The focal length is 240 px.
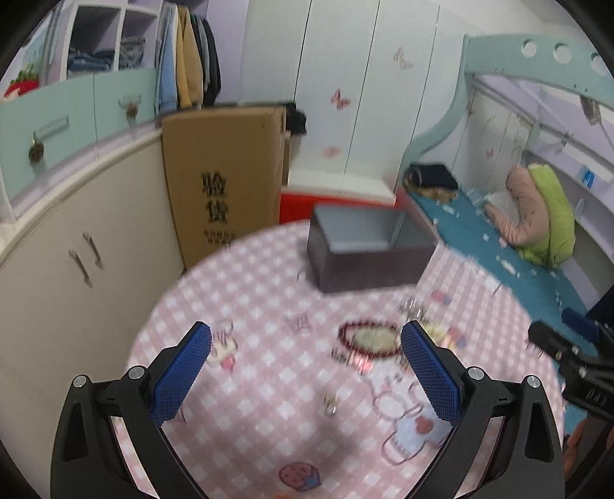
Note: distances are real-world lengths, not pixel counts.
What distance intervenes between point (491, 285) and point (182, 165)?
1.007 m

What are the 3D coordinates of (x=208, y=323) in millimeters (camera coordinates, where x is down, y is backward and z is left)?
(70, -230, 106)

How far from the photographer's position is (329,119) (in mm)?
1318

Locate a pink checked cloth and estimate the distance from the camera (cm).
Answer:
(269, 346), 22.1 cm

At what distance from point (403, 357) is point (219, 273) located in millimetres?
239

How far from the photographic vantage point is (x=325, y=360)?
8.50 inches

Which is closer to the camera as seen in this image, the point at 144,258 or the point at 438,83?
the point at 144,258

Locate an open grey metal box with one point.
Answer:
(368, 245)

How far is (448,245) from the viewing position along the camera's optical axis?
3.177 feet

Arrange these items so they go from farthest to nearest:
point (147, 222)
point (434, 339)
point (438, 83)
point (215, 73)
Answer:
point (438, 83), point (215, 73), point (147, 222), point (434, 339)

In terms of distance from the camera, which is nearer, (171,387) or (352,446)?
(171,387)

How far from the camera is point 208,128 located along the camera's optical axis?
2.243 ft

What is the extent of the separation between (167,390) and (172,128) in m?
0.915

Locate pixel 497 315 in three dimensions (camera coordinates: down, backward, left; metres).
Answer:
(0.090, -0.273, -0.294)

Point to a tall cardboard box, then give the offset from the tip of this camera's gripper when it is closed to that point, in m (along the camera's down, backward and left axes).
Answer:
(226, 176), offset (-0.335, -0.683, 0.303)

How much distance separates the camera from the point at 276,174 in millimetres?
871

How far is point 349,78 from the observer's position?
1136mm

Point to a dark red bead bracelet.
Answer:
[368,338]

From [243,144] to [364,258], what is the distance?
68.2cm

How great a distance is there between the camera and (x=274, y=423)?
0.532 ft

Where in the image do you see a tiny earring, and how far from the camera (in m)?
(331, 403), 0.181 m

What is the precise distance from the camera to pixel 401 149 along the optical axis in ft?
4.674
